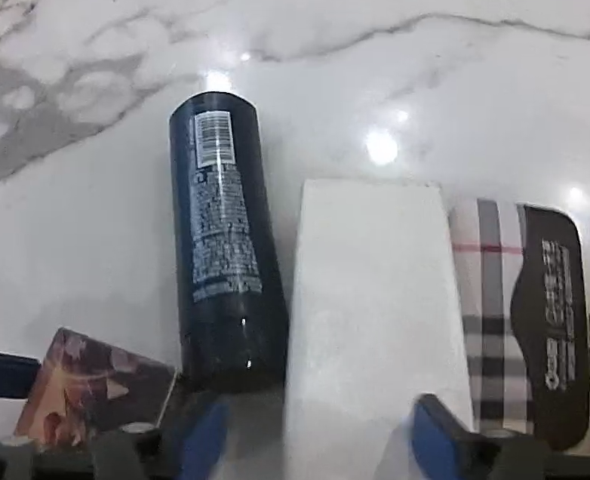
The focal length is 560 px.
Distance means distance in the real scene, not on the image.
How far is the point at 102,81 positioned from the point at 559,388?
292mm

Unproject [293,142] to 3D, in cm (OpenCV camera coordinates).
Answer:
(-0.1, -4.9, 28.2)

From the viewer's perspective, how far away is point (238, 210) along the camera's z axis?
229mm

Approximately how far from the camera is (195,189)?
0.237 m

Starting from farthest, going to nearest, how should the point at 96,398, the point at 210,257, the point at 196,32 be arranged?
1. the point at 196,32
2. the point at 210,257
3. the point at 96,398

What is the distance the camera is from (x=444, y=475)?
9.6cm

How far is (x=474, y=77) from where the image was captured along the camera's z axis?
0.977 feet

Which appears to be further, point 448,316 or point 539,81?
point 539,81

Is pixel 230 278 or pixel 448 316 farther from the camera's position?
pixel 230 278

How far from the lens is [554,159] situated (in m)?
0.267

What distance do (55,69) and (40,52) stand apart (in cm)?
2.7

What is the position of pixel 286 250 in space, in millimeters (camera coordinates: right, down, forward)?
(-4, 4, 252)

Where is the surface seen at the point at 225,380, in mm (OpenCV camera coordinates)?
(-26, 53, 208)

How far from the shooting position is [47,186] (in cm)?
28.3

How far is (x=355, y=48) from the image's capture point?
1.029 feet

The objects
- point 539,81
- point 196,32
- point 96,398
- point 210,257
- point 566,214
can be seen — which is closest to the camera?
point 96,398

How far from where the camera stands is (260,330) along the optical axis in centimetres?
20.6

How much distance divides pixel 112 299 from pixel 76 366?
48 millimetres

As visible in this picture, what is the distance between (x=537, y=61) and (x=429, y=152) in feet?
0.339

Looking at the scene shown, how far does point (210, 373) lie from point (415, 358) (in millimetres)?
81

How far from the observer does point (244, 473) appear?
206mm

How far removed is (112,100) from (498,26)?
9.32 inches

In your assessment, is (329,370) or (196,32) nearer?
(329,370)
